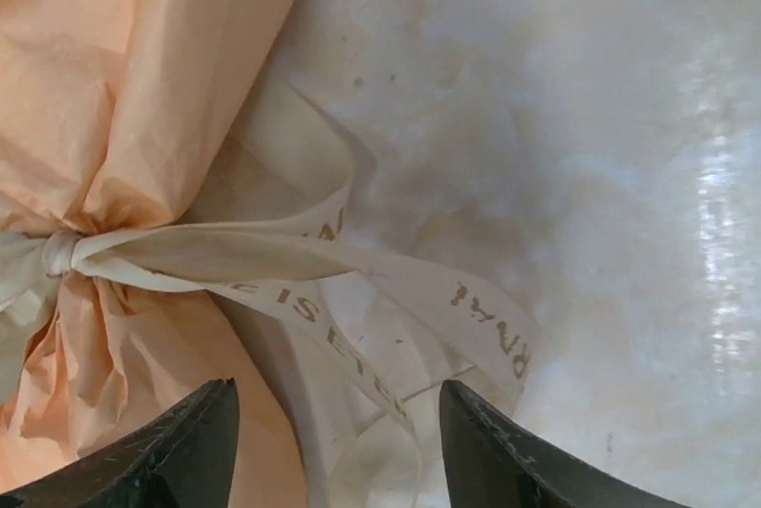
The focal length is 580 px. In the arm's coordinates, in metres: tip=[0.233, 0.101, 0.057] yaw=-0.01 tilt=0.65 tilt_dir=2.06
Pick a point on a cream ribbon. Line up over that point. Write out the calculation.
Cream ribbon: at (260, 260)
Spot straight below the gripper: (383, 332)
Offset right in the image ≈ -0.026 m
Offset up in the image ≈ 0.030 m
Image right, in the arm's axes = (cos(yaw), sin(yaw)) = (cos(-0.01), sin(-0.01)) = (1.000, -0.010)
Image up, in the arm's axes = (-sin(yaw), cos(yaw)) = (0.010, 1.000)
Move = offset right × image right + offset up × image up = -0.026 × (1.000, -0.010) + 0.030 × (0.010, 1.000) = (-0.026, 0.030) m
Target = tip + move = (0.233, 0.101) + (-0.026, 0.030) = (0.207, 0.131) m
Length of the move = √((-0.026)² + 0.030²) = 0.040 m
Lined up already (within 0.02 m)? 0.040 ≥ 0.02, so no
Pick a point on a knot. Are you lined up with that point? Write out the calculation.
Knot: at (60, 243)
Spot straight below the gripper: (383, 332)
Offset right in the image ≈ -0.077 m
Offset up in the image ≈ 0.034 m
Image right, in the arm's axes = (cos(yaw), sin(yaw)) = (cos(-0.01), sin(-0.01)) = (1.000, -0.010)
Image up, in the arm's axes = (-sin(yaw), cos(yaw)) = (0.010, 1.000)
Move = offset right × image right + offset up × image up = -0.077 × (1.000, -0.010) + 0.034 × (0.010, 1.000) = (-0.077, 0.035) m
Target = tip + move = (0.233, 0.101) + (-0.077, 0.035) = (0.156, 0.136) m
Length of the move = √((-0.077)² + 0.035²) = 0.085 m
Lined up (within 0.02 m)? 0.085 ≥ 0.02, so no
